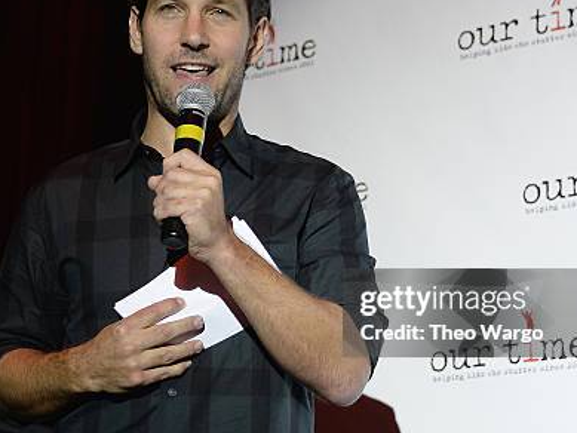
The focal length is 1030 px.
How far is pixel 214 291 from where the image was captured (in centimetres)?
150

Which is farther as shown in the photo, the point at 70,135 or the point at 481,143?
the point at 70,135

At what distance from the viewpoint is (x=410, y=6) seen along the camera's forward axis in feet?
11.6

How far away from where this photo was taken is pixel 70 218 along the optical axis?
1.69 m

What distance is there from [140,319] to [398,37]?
7.61ft

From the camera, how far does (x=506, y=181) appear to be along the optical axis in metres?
3.26

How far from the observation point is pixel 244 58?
5.60 ft

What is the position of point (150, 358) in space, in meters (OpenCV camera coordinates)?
(-0.19, 0.19, 1.40)

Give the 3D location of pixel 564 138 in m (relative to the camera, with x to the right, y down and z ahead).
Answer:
(0.86, -0.24, 3.24)

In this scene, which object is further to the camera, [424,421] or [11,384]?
[424,421]

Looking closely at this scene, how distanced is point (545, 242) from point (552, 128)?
0.37 meters

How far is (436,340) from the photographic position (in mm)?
3205

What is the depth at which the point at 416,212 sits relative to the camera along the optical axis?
11.0 ft

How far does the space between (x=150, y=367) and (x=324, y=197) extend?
0.43 metres

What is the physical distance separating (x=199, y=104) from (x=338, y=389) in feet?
1.53

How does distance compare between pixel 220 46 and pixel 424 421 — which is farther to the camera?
pixel 424 421

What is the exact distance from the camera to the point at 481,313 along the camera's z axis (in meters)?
3.16

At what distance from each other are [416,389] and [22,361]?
6.11 feet

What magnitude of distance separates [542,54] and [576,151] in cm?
35

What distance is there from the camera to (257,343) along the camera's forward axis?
154 centimetres

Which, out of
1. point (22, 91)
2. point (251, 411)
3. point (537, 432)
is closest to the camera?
point (251, 411)

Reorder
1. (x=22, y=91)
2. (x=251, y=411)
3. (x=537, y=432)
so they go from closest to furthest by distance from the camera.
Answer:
(x=251, y=411), (x=537, y=432), (x=22, y=91)

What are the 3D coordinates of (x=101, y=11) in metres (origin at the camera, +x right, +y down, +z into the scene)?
(-0.77, -0.85, 4.23)
